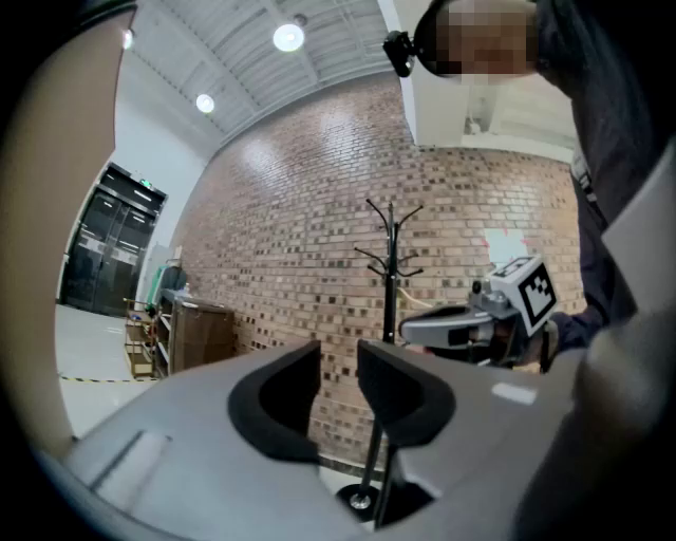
How far is the spot at column 349, row 359 located from the spot at column 310, row 291 (cm)? Use a full sentence. Answer: The vector from the spot at column 349, row 359 to the spot at column 310, row 291 has a length of 52.0 centimetres.
depth check: the spot at column 310, row 291 vs the spot at column 349, row 359, which is farther
Use a full sentence. Answer: In terms of distance to the camera, between the spot at column 310, row 291 and the spot at column 349, row 359 the larger belongs to the spot at column 310, row 291.
Would you say the spot at column 303, row 260 is behind the spot at column 431, row 221, depth-wise, from the camera's view? Return a boolean. Answer: true
please estimate depth for the spot at column 301, row 160
In cm, please. Use a full sentence. Answer: In this image, the depth of the spot at column 301, row 160 is roughly 156.8 centimetres.
Tell me the distance between the spot at column 319, row 282 and the spot at column 303, row 260. In cm, please. Use a full sentence. Answer: The distance of the spot at column 319, row 282 from the spot at column 303, row 260 is about 22.7 centimetres.
Distance between the spot at column 301, row 160 and the spot at column 431, row 221 please
In cm, please. Use a full sentence. Answer: The Euclidean distance from the spot at column 301, row 160 to the spot at column 431, row 221 measures 150.6 centimetres.
Tell me the distance from the viewpoint to the spot at column 210, row 321. In cm, please. Use a full sentence. Answer: The distance between the lens and the spot at column 210, row 321 is 96.6 centimetres.
Taking 48 centimetres as the threshold, is the spot at column 319, row 282 beyond it from the camera? Return a boolean. Answer: true
